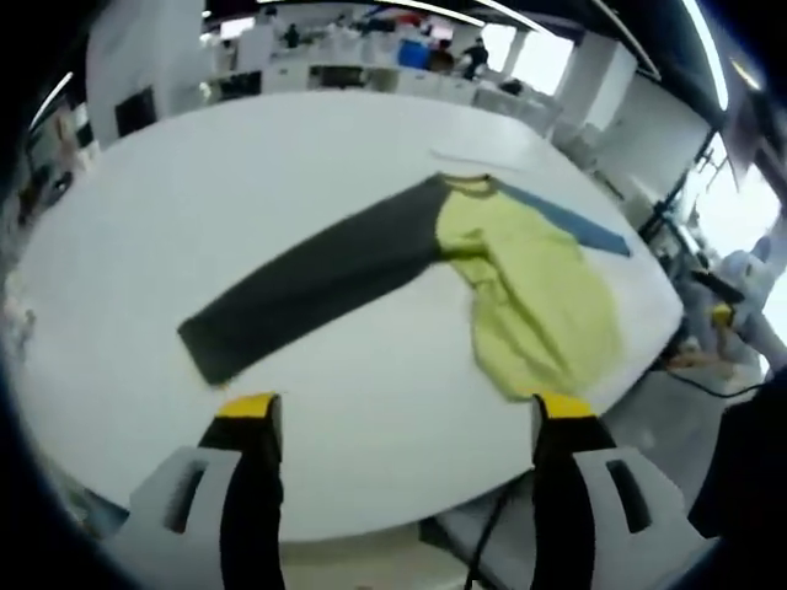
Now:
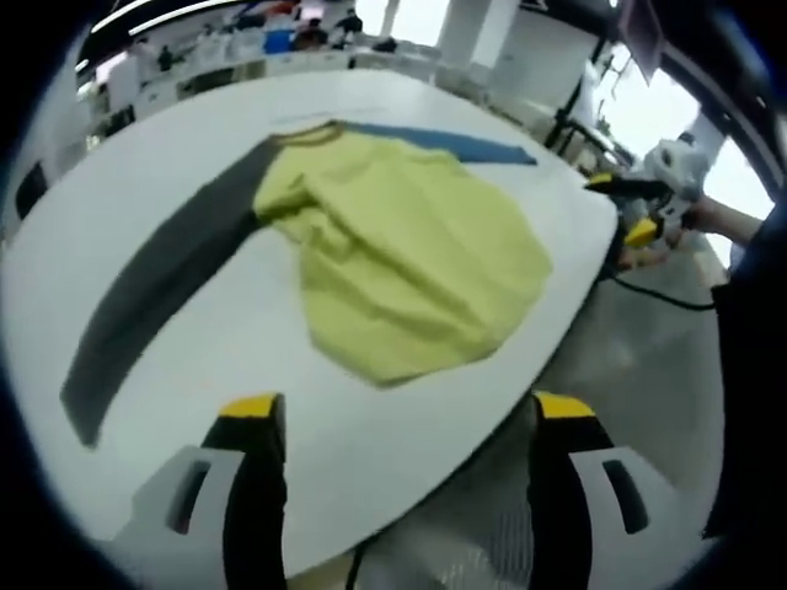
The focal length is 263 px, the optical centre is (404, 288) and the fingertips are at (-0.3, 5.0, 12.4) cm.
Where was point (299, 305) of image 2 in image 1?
[468, 332]
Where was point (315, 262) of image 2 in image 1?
[485, 305]
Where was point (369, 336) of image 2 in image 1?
[511, 365]
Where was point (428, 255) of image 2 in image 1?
[552, 321]
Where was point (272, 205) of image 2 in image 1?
[455, 247]
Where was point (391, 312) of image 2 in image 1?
[526, 354]
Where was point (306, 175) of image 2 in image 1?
[484, 230]
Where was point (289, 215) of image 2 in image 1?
[464, 259]
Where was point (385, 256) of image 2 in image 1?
[529, 314]
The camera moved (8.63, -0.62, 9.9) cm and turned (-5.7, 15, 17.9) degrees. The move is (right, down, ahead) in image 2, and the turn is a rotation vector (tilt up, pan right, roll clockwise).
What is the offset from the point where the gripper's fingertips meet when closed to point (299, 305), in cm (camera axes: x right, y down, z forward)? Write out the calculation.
Match in image 1: (468, 332)
Lens distortion: too large to triangulate
Depth by eye ≈ 19.3 cm
Right of the camera ≈ -8.2 cm
Down from the camera ≈ 1.4 cm
From the fingertips = (right, down, depth) - fingertips = (-8.2, 1.4, 19.3) - (-0.3, 5.0, 12.4) = (-7.9, -3.6, 6.9) cm
If I closed now, would that point be between the fingertips? no
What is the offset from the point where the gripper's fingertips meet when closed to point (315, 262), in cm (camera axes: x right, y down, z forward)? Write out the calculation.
Match in image 1: (485, 305)
Lens distortion: too large to triangulate
Depth by eye ≈ 20.9 cm
Right of the camera ≈ -7.4 cm
Down from the camera ≈ -2.1 cm
From the fingertips = (right, down, depth) - fingertips = (-7.4, -2.1, 20.9) - (-0.3, 5.0, 12.4) = (-7.1, -7.1, 8.5) cm
If I closed now, would that point be between the fingertips? no
